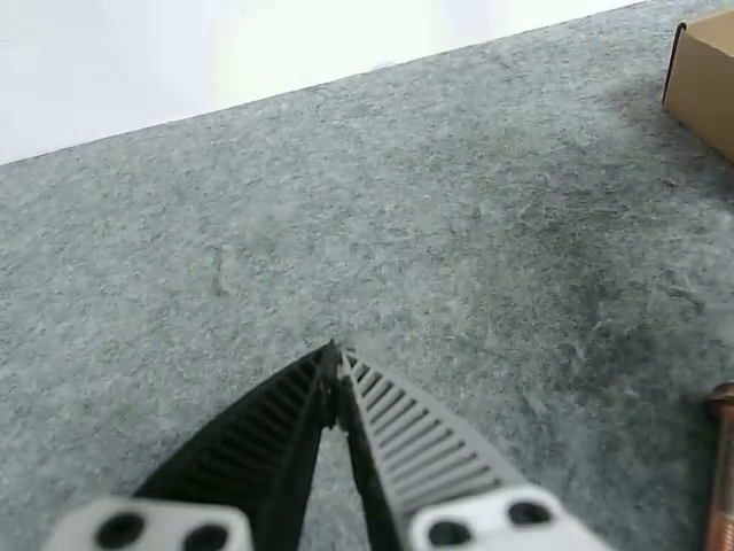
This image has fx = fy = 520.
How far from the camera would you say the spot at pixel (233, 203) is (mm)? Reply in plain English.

It's about 344 millimetres away.

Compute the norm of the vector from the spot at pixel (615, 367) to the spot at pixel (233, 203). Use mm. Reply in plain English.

They're about 247 millimetres apart.

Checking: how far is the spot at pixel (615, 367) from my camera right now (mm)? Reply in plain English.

Roughly 209 millimetres.

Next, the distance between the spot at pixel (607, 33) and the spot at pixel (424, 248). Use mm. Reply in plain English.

I'd say 258 millimetres.

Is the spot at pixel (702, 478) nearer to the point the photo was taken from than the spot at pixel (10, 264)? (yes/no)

Yes

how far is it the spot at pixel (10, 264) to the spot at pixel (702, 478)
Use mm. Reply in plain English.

I'd say 401 millimetres.

